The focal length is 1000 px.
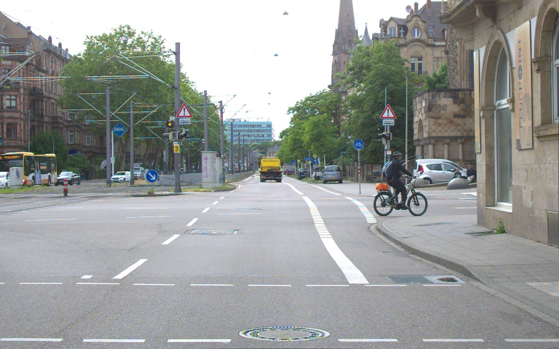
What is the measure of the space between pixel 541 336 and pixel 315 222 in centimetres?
1714

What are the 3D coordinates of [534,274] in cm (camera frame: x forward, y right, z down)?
(1290, 332, 134)

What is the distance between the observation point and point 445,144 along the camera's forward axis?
2846 inches

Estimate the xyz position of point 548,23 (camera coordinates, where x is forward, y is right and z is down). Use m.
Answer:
(16.52, 4.49, -2.42)

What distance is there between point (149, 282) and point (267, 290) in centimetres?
166

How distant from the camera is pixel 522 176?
60.8 feet

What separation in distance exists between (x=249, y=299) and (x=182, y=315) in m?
1.42

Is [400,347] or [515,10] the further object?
[515,10]

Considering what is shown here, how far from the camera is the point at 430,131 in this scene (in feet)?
253

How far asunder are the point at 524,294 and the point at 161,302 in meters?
4.20

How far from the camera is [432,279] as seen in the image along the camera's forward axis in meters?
13.1

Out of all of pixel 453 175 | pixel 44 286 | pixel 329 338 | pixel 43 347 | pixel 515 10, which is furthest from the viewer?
pixel 453 175

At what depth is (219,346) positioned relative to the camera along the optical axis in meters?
8.22

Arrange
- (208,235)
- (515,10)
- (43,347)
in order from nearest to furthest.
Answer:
(43,347) < (515,10) < (208,235)

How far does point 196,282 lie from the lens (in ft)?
41.8

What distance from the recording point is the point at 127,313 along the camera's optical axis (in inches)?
386

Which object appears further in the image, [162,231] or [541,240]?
[162,231]

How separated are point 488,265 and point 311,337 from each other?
6058 mm

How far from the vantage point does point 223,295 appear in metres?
11.4

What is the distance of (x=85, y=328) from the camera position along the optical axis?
8893mm

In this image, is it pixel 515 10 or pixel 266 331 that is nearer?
pixel 266 331

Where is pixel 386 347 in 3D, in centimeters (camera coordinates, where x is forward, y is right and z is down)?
(807, 88, 142)

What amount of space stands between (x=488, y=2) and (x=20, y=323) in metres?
13.3
